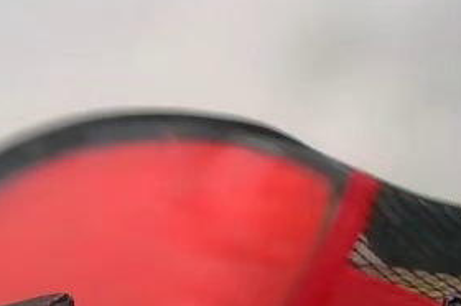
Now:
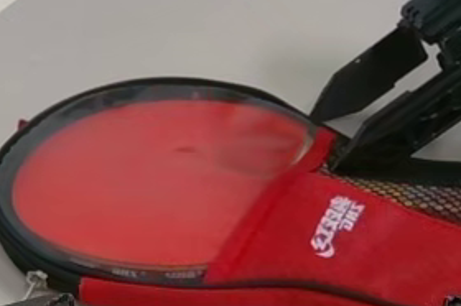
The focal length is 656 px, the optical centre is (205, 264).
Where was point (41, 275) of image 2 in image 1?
out of view
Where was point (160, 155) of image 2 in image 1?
[126, 236]
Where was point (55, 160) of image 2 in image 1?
out of view
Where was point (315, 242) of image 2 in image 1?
out of view
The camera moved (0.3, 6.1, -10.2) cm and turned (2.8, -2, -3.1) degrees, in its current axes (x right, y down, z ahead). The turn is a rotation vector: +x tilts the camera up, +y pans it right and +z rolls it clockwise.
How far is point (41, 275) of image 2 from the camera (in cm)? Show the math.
Match in image 1: out of view, so can't triangulate
Depth: about 29.2 cm
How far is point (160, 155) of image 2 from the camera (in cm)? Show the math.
Match in image 1: (126, 236)
Lens distortion: small
With the camera's turn undone = (126, 236) rotated by (-2.8, 2, 3.1) degrees = (150, 265)
Parallax in y = 265 - 155 = 110 px
Pixels from centre = 265 - 264 = 1 px
Depth = (focal length * move down - pixels from centre * move ahead) / parallax = (656 * 6.1 - 1 * (-10.2)) / 110 = (4001.6 - (-10.2)) / 110 = 4011.8 / 110 = 36.5 cm
